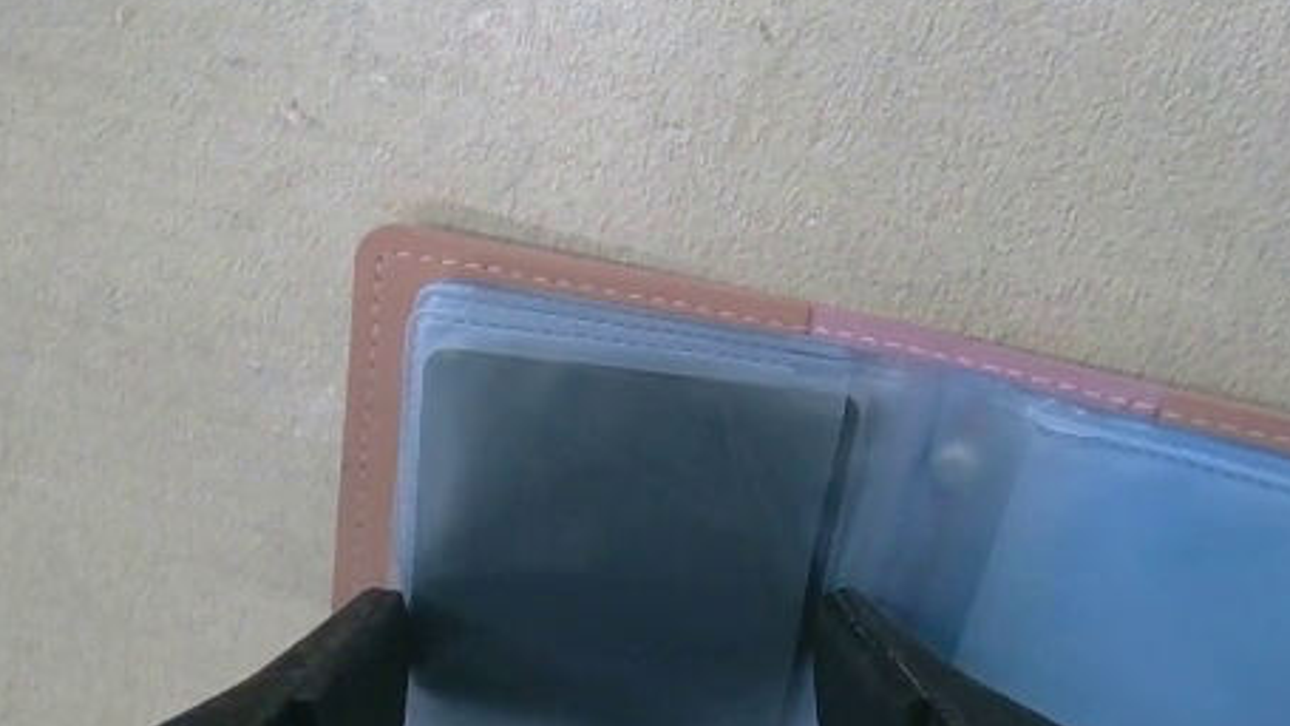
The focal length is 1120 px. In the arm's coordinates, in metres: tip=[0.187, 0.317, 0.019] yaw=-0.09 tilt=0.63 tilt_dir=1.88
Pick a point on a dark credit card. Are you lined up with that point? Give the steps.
Dark credit card: pixel (630, 571)
Going straight down, the gripper lands at: (613, 613)
Error right in the image ~ 0.002 m
Error up in the image ~ 0.006 m
Image right, in the arm's axes = (cos(yaw), sin(yaw)) = (cos(-0.09), sin(-0.09)) = (0.996, -0.090)
Image up, in the arm's axes = (-sin(yaw), cos(yaw)) = (0.090, 0.996)
Move = error right * image right + error up * image up = 0.002 * (0.996, -0.090) + 0.006 * (0.090, 0.996) = (0.003, 0.006) m
Goal = tip + move = (0.187, 0.317) + (0.003, 0.006) = (0.190, 0.323) m
Distance to move = sqrt(0.003**2 + 0.006**2) = 0.007 m
Lined up (within 0.02 m)? 0.007 < 0.02, so yes
